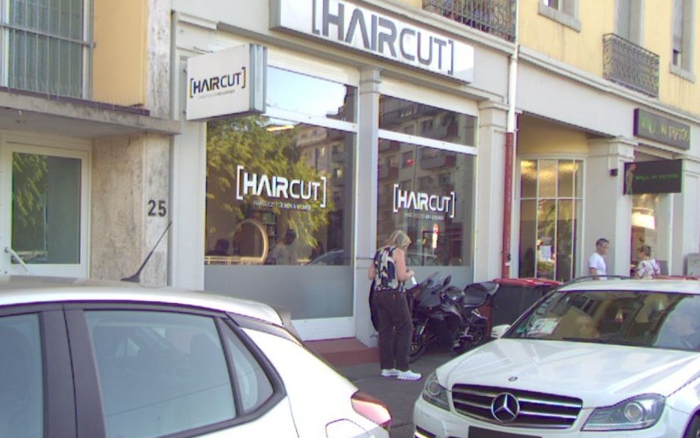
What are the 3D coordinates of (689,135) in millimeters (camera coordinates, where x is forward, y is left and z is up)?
(18998, -7003, 1681)

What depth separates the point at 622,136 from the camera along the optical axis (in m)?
16.5

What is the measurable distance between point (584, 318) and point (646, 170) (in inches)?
398

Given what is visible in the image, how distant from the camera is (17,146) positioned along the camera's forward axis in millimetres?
7331

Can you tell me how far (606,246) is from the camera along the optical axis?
1534 centimetres

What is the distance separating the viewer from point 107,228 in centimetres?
782

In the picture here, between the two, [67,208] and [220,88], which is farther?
[67,208]

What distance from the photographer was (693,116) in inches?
767

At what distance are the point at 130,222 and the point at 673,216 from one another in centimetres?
1504

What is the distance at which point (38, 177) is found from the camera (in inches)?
343

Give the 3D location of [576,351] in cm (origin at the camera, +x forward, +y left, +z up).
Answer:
(583, -149, -87)

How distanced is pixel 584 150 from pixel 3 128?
12.2m

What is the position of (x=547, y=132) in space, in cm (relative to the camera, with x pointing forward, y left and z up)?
(1651, -365, 158)

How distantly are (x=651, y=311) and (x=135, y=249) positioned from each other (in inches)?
194

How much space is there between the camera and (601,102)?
1573 centimetres

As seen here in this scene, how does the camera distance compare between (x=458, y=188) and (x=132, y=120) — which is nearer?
(x=132, y=120)

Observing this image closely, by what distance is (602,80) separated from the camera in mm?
15474

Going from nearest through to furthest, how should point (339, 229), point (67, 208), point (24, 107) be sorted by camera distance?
point (24, 107) < point (67, 208) < point (339, 229)

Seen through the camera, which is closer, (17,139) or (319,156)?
(17,139)

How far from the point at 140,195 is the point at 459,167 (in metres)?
6.37

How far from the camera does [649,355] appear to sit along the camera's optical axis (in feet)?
18.5

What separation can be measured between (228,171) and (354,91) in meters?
5.45

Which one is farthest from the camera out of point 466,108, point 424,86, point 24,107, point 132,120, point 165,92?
point 466,108
